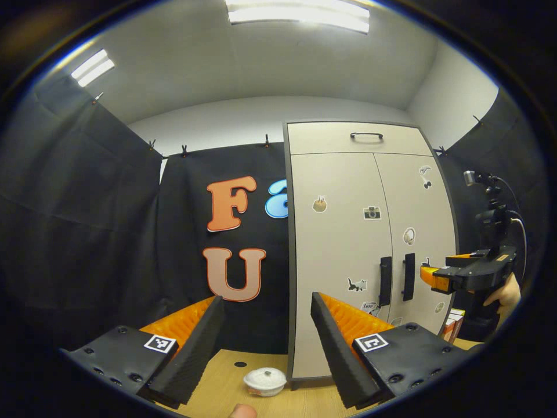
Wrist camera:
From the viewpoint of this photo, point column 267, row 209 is 959 mm away.
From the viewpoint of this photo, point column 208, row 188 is 1011 mm away.
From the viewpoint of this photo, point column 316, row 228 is 468 mm away.
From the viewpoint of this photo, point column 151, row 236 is 797 mm away.
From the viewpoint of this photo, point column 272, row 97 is 1976 mm away.
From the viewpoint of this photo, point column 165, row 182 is 973 mm away.
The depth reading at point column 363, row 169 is 471 mm.
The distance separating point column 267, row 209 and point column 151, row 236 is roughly 651 mm.
